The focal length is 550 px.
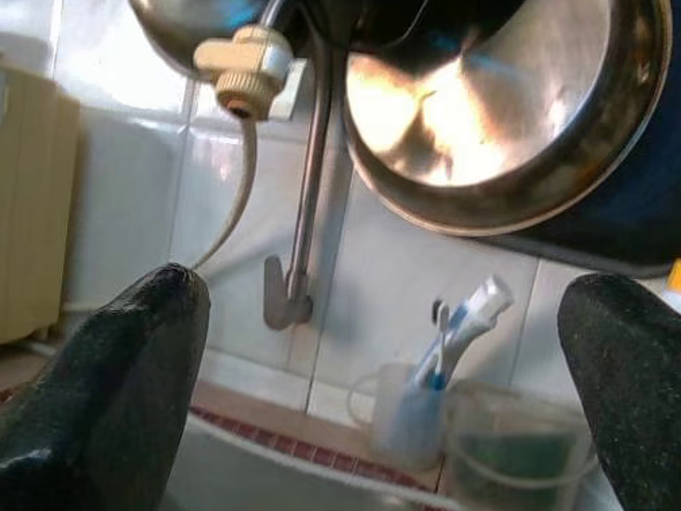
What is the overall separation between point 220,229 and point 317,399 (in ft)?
0.673

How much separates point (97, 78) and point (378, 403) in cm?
48.9

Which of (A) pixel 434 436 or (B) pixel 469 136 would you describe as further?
(A) pixel 434 436

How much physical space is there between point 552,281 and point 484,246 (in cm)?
6.9

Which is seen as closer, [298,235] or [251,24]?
[251,24]

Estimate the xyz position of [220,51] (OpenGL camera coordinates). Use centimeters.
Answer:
(-7.9, 13.5, -36.2)

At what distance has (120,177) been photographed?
63.3 cm

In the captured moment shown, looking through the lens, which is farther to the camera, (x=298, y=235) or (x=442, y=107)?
(x=298, y=235)

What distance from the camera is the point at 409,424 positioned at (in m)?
0.483

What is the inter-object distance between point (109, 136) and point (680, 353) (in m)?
0.664

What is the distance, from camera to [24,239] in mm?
562

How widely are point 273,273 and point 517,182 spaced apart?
0.227 metres

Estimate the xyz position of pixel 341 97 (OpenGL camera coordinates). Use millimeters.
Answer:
(2, 152, -526)

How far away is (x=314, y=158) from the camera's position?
532 mm

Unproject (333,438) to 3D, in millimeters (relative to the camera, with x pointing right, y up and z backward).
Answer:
(-6, -180, -530)

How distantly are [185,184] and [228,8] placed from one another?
21.5cm

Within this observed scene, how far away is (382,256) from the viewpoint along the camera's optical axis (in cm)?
54.8

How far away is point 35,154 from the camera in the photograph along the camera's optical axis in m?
0.554

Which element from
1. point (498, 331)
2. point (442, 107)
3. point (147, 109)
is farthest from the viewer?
point (147, 109)

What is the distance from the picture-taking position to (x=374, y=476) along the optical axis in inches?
18.64

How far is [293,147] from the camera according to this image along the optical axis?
571 millimetres

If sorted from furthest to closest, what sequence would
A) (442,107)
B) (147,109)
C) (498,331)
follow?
(147,109) → (498,331) → (442,107)

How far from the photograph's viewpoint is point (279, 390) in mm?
586
